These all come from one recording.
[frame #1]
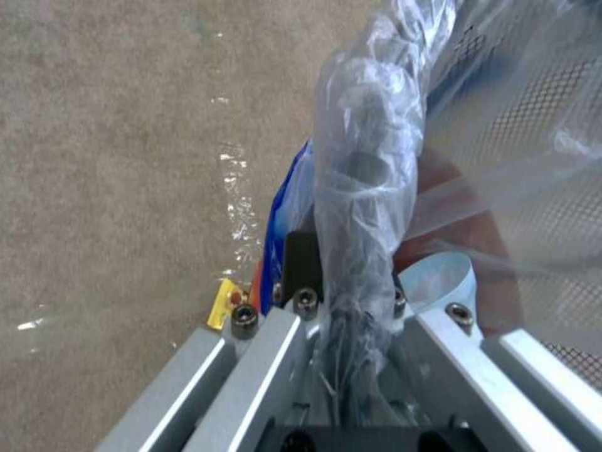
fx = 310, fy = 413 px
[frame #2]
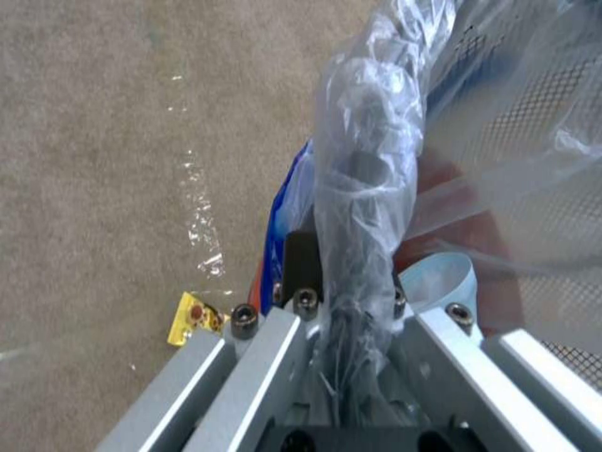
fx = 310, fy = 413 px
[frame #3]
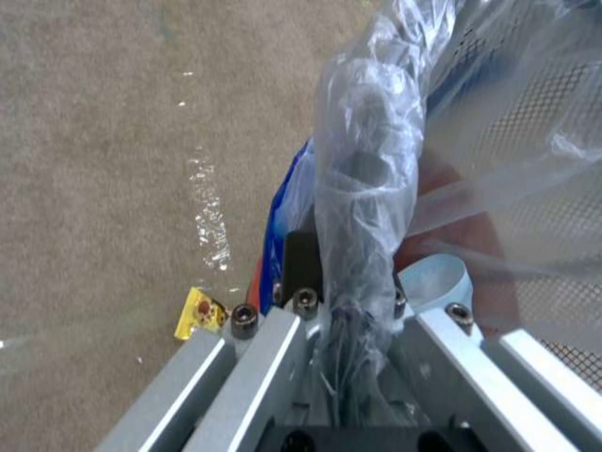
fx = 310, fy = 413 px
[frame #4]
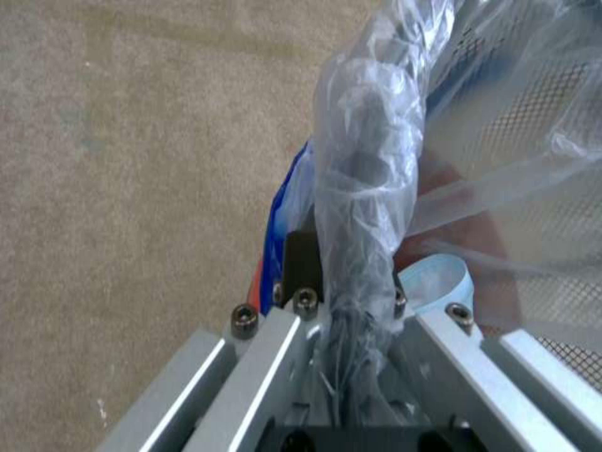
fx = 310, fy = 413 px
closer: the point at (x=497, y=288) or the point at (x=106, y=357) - the point at (x=497, y=288)
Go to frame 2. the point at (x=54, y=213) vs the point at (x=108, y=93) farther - the point at (x=108, y=93)
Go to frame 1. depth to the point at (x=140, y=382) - 37.5 cm
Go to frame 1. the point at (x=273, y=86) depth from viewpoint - 61.5 cm
